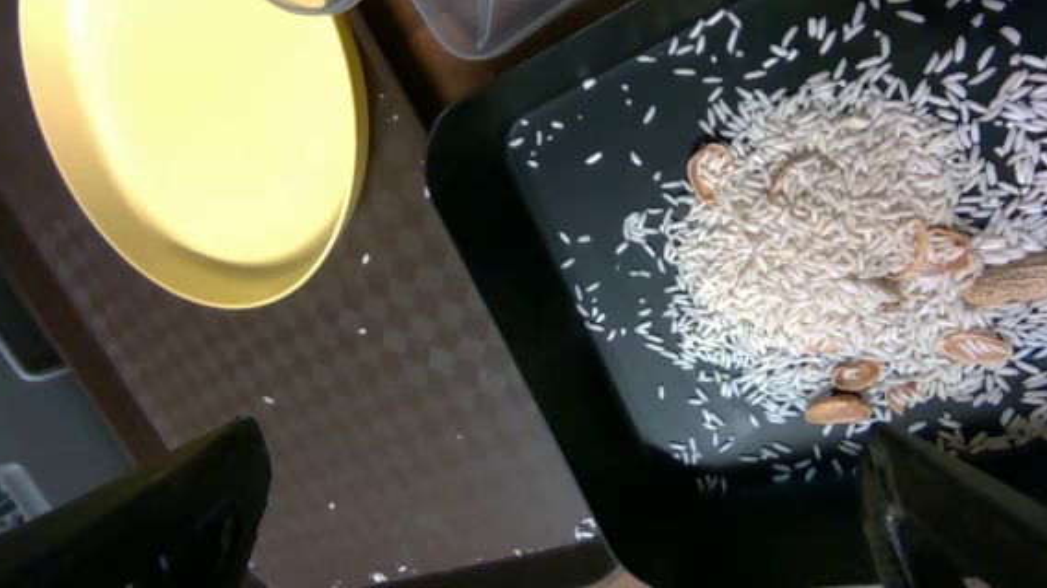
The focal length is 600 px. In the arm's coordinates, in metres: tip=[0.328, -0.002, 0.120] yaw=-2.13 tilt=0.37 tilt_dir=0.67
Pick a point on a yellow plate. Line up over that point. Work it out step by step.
Yellow plate: at (198, 87)
Spot straight below the gripper: (681, 250)
Offset right in the image ≈ -0.219 m
Offset up in the image ≈ 0.052 m
Image right, in the arm's axes = (cos(yaw), sin(yaw)) = (cos(-2.13), sin(-2.13)) = (-0.531, -0.848)
Image up, in the arm's axes = (-sin(yaw), cos(yaw)) = (0.848, -0.531)
Move = offset right × image right + offset up × image up = -0.219 × (-0.531, -0.848) + 0.052 × (0.848, -0.531) = (0.160, 0.158) m
New position = tip + move = (0.328, -0.002) + (0.160, 0.158) = (0.488, 0.156) m
Distance to move = √(0.160² + 0.158²) = 0.225 m
Lined up already (within 0.02 m)? 0.225 ≥ 0.02, so no
